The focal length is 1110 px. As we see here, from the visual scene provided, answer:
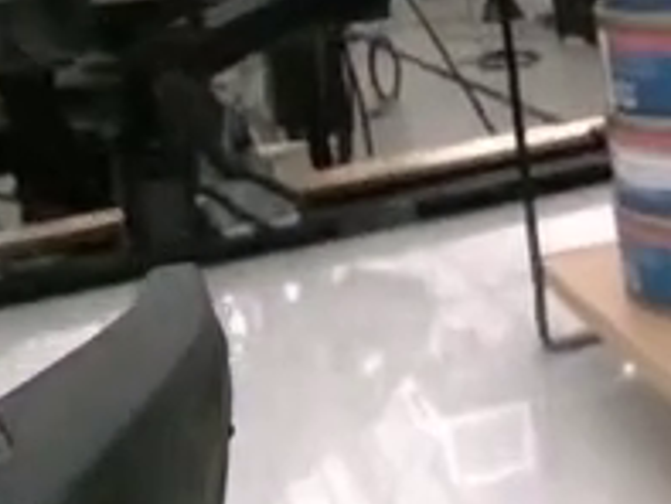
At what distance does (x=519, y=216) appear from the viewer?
72.9 centimetres

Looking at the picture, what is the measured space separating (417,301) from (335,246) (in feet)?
0.384

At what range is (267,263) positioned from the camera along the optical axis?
71.2cm

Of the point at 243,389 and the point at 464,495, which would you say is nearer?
the point at 464,495

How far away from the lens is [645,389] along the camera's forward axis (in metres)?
0.494

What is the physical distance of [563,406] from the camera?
494mm

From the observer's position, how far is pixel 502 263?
657 mm

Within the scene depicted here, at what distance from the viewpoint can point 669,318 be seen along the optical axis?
1.477ft

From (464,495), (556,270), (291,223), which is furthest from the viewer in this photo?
(291,223)

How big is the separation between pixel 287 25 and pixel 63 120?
0.175 metres

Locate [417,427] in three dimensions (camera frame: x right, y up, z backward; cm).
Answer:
(3.7, -7.6, -49.7)

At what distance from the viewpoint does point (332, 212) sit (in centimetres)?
75.7

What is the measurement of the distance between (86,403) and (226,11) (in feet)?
2.074

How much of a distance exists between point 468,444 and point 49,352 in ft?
0.883

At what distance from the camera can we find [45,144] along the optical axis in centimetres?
76.9

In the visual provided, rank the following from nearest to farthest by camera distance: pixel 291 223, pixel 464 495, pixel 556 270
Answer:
pixel 464 495
pixel 556 270
pixel 291 223

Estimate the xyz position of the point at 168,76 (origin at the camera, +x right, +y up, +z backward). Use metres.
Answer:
(-0.105, 0.112, -0.701)

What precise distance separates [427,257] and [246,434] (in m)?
0.213

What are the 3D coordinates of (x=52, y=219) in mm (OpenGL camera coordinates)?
(-197, 24, -787)

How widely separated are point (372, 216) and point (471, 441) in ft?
0.989

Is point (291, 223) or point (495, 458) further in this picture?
point (291, 223)

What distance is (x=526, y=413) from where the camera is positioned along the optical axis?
1.615 ft
